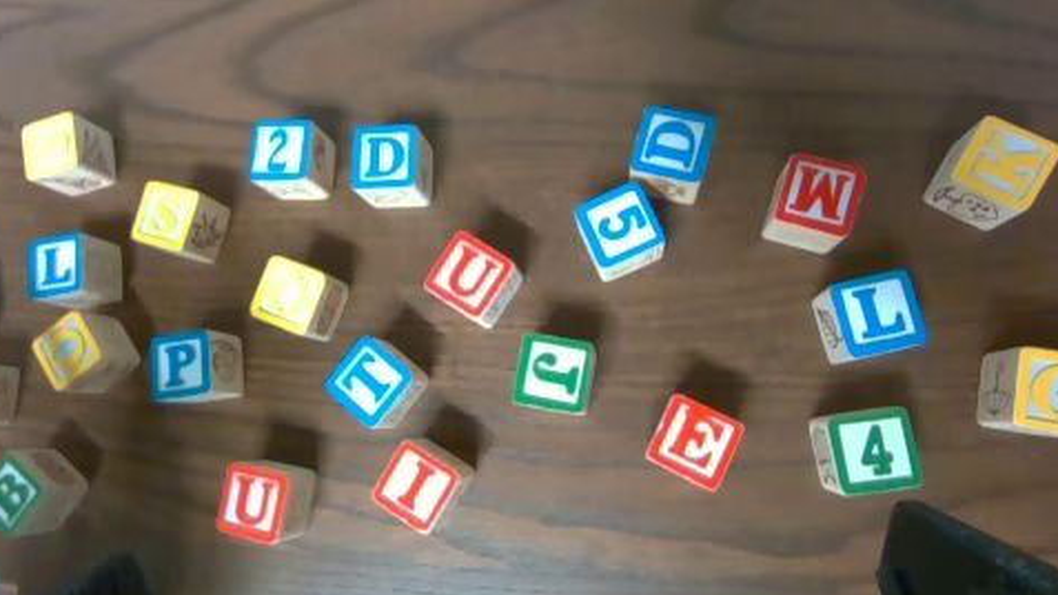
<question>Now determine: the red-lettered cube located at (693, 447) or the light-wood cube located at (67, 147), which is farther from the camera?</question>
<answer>light-wood cube</answer>
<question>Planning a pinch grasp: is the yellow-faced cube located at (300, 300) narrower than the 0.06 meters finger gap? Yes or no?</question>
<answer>Yes</answer>
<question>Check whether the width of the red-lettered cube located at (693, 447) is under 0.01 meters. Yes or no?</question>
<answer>No</answer>
